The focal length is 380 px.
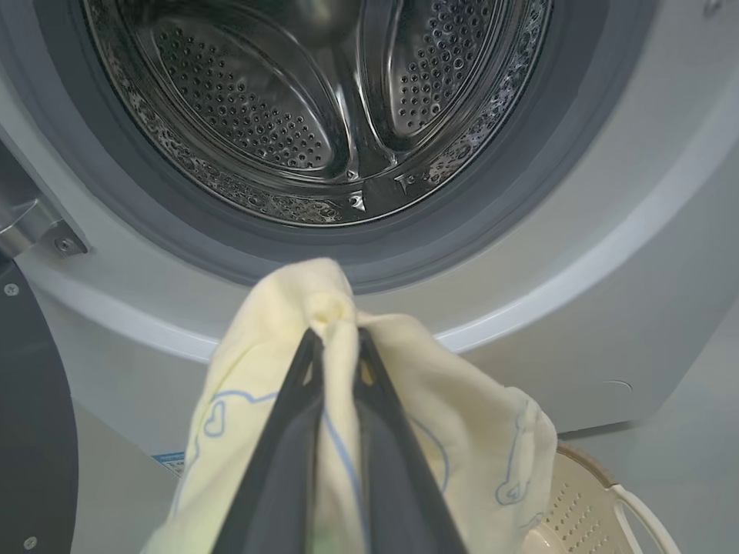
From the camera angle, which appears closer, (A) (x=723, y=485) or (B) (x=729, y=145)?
(B) (x=729, y=145)

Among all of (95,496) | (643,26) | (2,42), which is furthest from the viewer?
(95,496)

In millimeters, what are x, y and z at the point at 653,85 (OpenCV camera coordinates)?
(164, -112, 234)

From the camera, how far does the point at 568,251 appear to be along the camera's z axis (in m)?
0.30

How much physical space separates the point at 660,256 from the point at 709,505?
1.056 ft

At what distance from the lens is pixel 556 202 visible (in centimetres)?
27.9

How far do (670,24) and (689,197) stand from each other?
0.349ft

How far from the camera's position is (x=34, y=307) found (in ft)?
0.68

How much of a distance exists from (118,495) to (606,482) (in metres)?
0.62

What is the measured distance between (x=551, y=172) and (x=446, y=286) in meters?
0.11

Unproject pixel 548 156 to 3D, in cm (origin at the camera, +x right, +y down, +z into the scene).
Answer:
(11.3, -7.7, 25.5)

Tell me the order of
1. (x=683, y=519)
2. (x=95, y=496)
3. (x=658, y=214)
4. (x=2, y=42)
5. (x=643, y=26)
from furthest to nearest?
(x=95, y=496), (x=683, y=519), (x=658, y=214), (x=643, y=26), (x=2, y=42)

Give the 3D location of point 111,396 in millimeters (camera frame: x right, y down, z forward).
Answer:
(-245, 114, 331)

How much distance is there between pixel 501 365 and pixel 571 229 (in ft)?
0.44

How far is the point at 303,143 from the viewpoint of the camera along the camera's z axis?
1.852 feet

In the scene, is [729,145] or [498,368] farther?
[498,368]

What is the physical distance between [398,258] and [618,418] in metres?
0.36

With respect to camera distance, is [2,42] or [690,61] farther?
[690,61]

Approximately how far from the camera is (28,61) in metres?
0.18

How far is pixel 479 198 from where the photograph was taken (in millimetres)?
278

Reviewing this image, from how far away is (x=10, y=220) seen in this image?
0.20 metres

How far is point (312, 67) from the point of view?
0.52 metres

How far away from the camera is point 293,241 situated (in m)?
0.29
